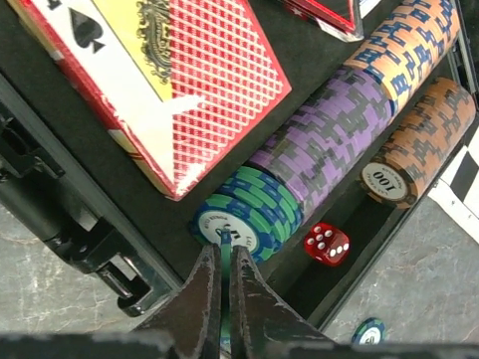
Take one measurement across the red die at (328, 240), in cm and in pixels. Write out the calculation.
Real size: about 2.0 cm
Edge pixels: (317, 260), (337, 227)
Size in pixels = sqrt((337 - 317)^2 + (260 - 227)^2) = 39 px
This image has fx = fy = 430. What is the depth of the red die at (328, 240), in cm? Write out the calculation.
Distance from the camera = focal length * real size / size in pixels = 430 * 2.0 / 39 = 22.1 cm
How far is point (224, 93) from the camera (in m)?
0.151
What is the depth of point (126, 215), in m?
0.148
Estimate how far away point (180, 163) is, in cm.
14.7
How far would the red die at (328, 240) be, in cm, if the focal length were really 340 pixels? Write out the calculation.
Distance from the camera = focal length * real size / size in pixels = 340 * 2.0 / 39 = 17.4 cm
